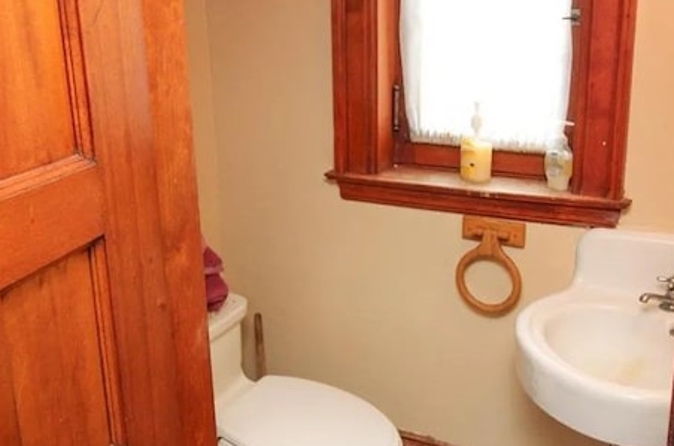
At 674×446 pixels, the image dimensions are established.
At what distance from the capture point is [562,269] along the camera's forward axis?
6.13 feet

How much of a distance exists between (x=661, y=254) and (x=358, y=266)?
806 millimetres

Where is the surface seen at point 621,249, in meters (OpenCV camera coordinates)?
(0.66, 0.06, 1.76)

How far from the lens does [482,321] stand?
2018 millimetres

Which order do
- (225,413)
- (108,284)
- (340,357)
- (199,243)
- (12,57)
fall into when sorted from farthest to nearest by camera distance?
(340,357) → (225,413) → (199,243) → (108,284) → (12,57)

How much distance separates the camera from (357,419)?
1906 millimetres

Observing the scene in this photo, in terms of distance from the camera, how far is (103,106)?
0.80m

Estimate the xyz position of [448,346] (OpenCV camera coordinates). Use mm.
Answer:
(306, 340, 2092)

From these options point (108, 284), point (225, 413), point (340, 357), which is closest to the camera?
point (108, 284)

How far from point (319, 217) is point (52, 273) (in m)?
1.43

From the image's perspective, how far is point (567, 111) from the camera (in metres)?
1.86

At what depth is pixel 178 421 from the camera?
1007mm

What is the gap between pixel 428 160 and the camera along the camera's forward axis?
209cm

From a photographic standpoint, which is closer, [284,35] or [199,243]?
[199,243]

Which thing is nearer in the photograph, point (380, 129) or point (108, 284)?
point (108, 284)

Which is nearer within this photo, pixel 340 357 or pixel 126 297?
pixel 126 297

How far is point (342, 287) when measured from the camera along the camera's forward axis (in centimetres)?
221

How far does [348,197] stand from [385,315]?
0.35 metres

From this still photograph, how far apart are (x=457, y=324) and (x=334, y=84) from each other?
2.38ft

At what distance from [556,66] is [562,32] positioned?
82 millimetres

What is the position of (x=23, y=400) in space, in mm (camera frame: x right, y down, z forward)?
(-301, 170, 734)

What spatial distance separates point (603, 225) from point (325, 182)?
0.75 metres

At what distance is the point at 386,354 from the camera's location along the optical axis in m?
2.20
